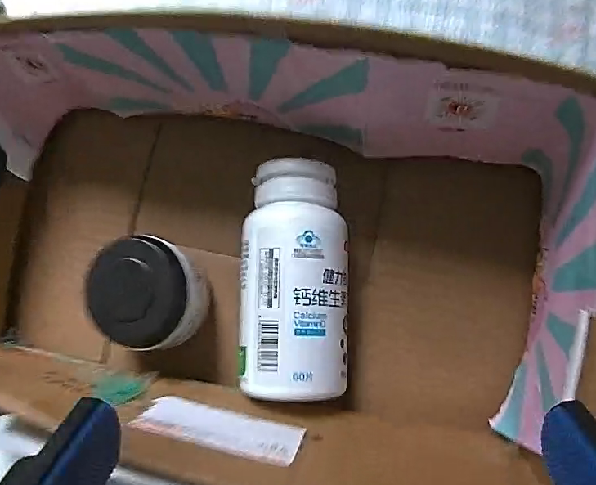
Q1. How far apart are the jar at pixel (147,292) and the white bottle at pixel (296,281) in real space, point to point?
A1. Approximately 7.4 centimeters.

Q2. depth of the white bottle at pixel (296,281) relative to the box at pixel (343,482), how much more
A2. Approximately 6.0 centimeters.

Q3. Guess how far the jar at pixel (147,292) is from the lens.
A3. Roughly 23.7 centimeters.

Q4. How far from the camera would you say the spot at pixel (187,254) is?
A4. About 28.2 centimeters.

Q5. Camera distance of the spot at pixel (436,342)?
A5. About 25.1 centimeters from the camera.

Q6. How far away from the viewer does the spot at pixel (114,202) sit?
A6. Around 29.5 centimeters.

